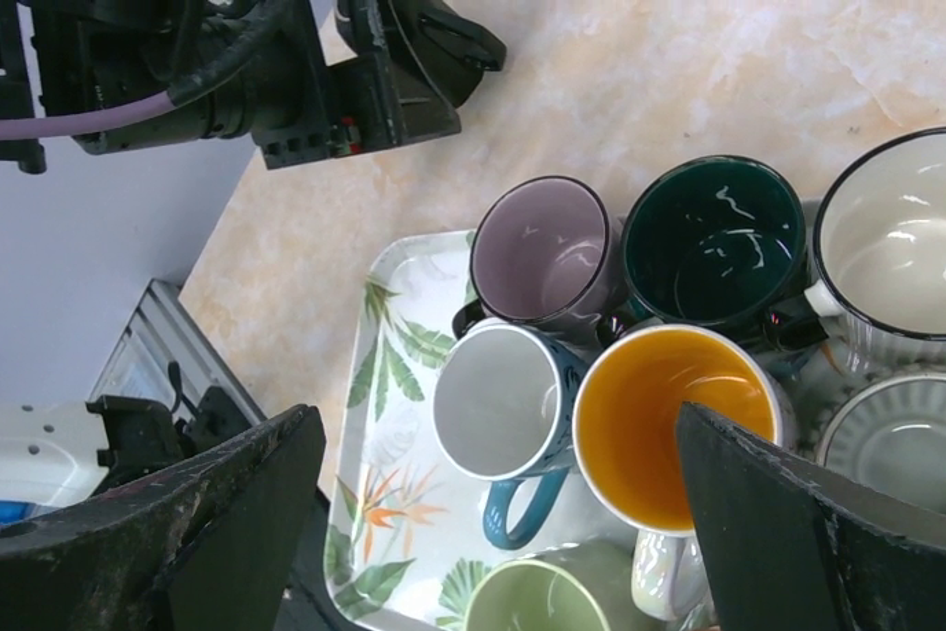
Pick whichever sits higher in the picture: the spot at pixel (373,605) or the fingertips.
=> In the picture, the fingertips appear higher than the spot at pixel (373,605).
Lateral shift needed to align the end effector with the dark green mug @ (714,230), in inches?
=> Estimate: 5 in right.
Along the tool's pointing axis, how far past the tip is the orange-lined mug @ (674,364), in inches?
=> 3 in in the pointing direction.
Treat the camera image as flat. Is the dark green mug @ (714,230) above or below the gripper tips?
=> In the camera image, the dark green mug @ (714,230) is above the gripper tips.
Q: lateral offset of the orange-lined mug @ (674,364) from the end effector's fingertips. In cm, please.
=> 8 cm right, roughly.
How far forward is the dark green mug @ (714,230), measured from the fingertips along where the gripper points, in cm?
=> About 20 cm, forward only.
